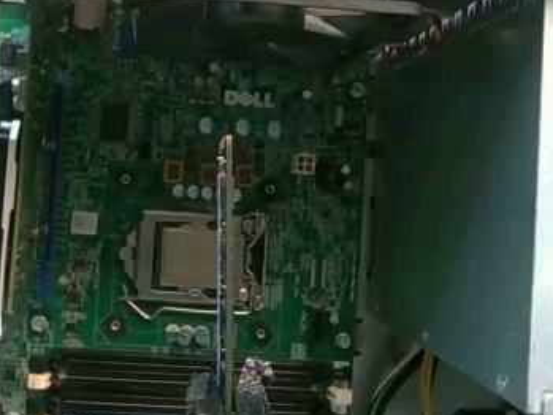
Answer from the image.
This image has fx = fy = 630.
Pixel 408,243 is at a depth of 306mm.
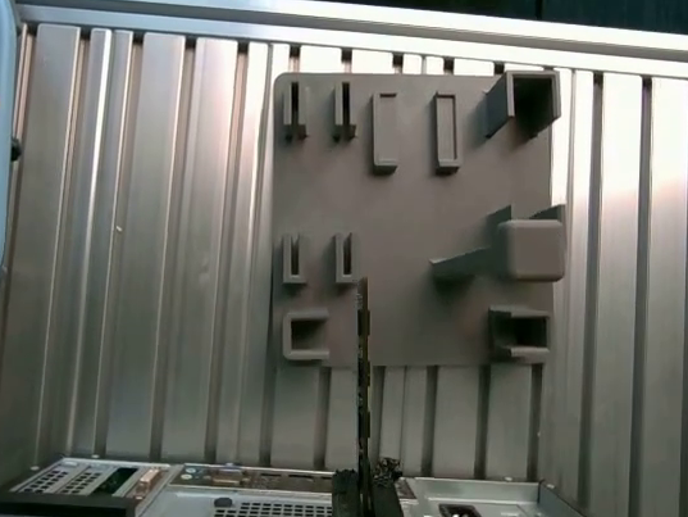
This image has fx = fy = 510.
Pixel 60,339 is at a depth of 357mm.
